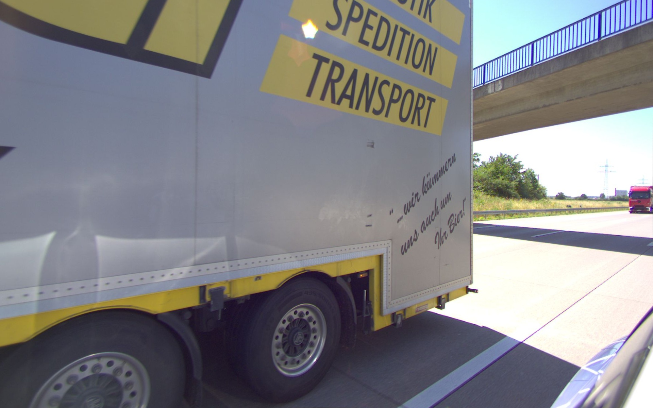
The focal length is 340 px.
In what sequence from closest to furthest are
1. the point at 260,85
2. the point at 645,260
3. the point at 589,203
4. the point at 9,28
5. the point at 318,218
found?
the point at 9,28 < the point at 260,85 < the point at 318,218 < the point at 645,260 < the point at 589,203

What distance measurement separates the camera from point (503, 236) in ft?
45.3

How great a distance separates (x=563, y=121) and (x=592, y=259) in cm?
1115

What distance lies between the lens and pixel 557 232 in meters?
16.0

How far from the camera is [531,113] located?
1562cm

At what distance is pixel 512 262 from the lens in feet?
26.5

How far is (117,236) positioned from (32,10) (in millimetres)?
992

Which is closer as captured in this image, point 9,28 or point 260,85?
point 9,28

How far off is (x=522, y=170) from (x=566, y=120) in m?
46.3

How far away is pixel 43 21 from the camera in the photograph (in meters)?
1.49

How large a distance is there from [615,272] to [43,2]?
31.1ft

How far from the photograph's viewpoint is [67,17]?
1522 millimetres

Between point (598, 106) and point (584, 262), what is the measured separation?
9458 millimetres

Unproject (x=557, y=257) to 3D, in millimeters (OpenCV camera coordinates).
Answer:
(6136, 1434, 8788)

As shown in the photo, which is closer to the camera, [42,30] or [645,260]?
[42,30]

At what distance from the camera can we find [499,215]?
29.5m

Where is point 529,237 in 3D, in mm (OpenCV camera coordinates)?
(8379, 1446, 13677)

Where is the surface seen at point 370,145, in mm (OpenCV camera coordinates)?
(416, -454, 2904)

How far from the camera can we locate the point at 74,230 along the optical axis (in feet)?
5.14

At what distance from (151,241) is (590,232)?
19.4 metres

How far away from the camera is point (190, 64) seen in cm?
190

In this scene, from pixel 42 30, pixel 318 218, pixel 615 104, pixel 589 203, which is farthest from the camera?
pixel 589 203

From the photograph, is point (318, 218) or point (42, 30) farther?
point (318, 218)
